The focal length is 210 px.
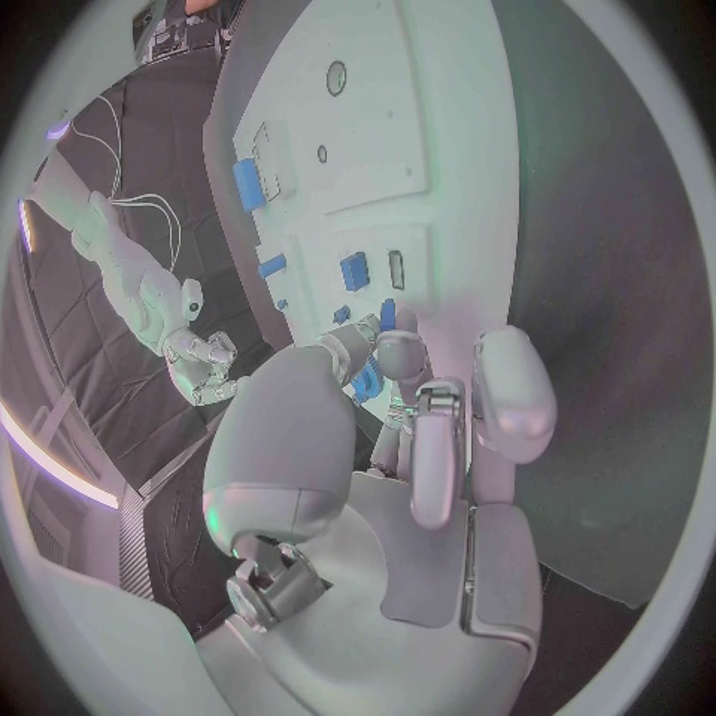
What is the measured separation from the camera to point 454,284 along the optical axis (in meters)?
0.12

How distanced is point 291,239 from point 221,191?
15.57 inches

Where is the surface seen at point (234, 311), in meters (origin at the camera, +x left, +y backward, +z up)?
(0.712, -0.998, 0.230)

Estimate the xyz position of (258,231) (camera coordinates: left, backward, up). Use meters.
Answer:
(0.182, -0.305, 0.186)

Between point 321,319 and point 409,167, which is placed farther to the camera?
point 321,319

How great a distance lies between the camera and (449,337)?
14.1 centimetres

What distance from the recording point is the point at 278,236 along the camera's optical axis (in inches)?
10.21

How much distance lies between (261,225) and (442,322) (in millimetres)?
314

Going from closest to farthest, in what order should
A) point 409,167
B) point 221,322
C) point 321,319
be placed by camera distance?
1. point 409,167
2. point 321,319
3. point 221,322

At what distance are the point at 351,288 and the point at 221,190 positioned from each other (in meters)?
0.52

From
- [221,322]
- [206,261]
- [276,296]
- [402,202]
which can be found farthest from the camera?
[221,322]

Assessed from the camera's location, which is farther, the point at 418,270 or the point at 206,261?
the point at 206,261

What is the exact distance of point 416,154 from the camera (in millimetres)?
87

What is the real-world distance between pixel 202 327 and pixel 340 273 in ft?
3.46

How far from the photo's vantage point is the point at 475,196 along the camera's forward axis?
8.4cm

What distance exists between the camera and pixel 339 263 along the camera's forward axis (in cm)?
18.5

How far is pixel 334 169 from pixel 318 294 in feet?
0.45

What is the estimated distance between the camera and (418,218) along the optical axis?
114mm

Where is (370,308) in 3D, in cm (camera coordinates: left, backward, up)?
(-1.0, -19.0, 4.1)

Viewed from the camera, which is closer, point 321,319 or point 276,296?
point 321,319

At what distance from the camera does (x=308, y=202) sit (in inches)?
6.99

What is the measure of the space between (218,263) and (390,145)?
1084mm

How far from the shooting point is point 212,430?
3.245 feet
